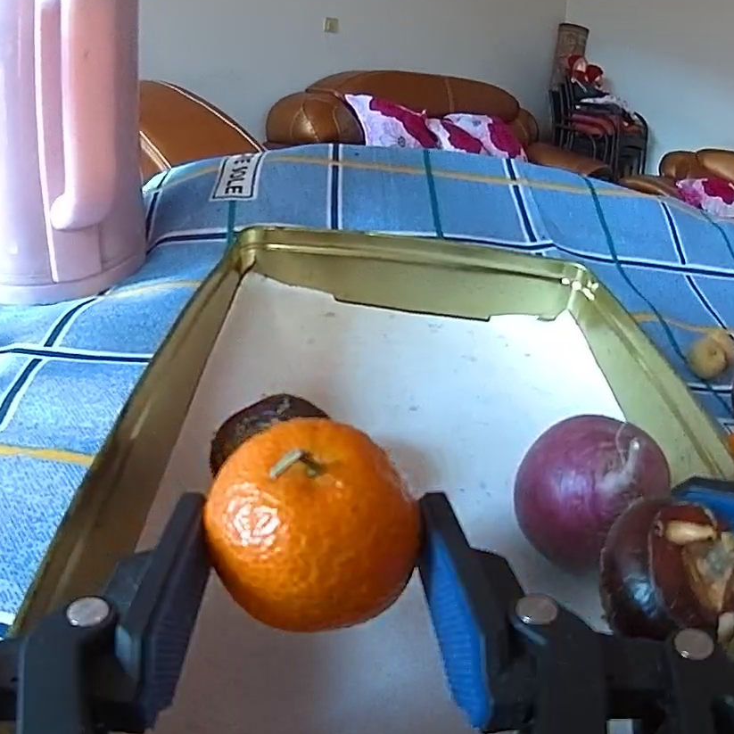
**Which way along the image's horizontal axis does the tangerine need to go to meet the pink kettle? Reply with left or right.**
left

**In the displayed image, does the pink kettle lie down or up relative to the tangerine?**
up

**Quick one: in the image, is the tangerine right of the purple round fruit near (583, 485) or left of it?**
left

**versus the purple round fruit near (583, 485), is the tangerine farther or closer in camera depth?**
closer

**Does the tangerine come in narrower than 0.7 inches? Reply YES or NO.**
NO

**hey, quick one: if someone slid the tangerine over to the pink kettle, would it be getting closer to the camera or farther from it?**
farther

